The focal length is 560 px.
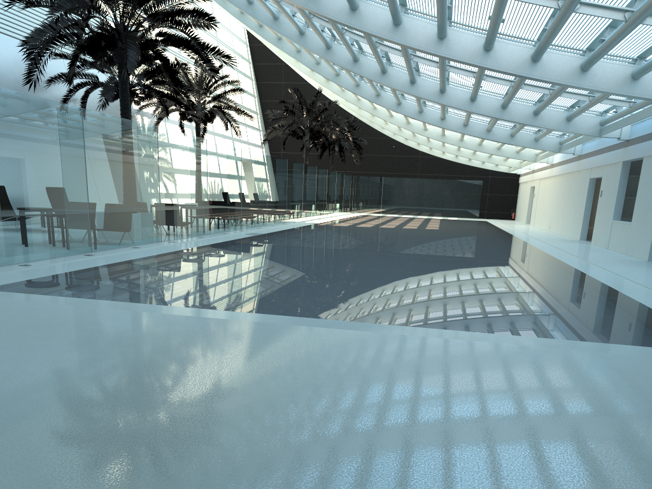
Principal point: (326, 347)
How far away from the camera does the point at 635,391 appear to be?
409 cm

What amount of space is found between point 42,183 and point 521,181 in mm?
35827

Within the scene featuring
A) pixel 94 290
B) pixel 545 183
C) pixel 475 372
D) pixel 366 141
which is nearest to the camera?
pixel 475 372

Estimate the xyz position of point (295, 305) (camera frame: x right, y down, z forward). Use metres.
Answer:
(-0.39, -0.53, 6.92)

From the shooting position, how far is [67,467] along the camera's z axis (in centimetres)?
266

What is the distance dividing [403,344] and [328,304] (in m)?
2.10

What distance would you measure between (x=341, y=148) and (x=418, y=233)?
19.5 metres

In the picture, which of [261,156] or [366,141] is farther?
[366,141]

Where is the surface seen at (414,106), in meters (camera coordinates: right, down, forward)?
(3.63, -9.95, 22.84)

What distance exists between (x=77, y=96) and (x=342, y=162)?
23257 millimetres

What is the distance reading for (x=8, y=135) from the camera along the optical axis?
858 cm

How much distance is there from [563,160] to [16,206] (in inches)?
926

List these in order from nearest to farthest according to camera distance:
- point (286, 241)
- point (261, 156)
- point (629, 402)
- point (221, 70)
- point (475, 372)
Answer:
point (629, 402)
point (475, 372)
point (286, 241)
point (261, 156)
point (221, 70)

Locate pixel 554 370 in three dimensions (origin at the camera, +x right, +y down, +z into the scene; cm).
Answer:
(186, 19, 452)

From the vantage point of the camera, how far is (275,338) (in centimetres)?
515

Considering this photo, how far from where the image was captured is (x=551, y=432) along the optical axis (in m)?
3.31

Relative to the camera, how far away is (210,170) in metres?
16.0

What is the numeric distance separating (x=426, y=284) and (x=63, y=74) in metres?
15.9

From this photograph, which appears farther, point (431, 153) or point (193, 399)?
point (431, 153)

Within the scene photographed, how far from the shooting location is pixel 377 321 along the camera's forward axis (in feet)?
20.4

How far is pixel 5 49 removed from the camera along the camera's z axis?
56.7 feet

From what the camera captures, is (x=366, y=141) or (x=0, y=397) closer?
(x=0, y=397)

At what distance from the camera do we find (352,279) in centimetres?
926
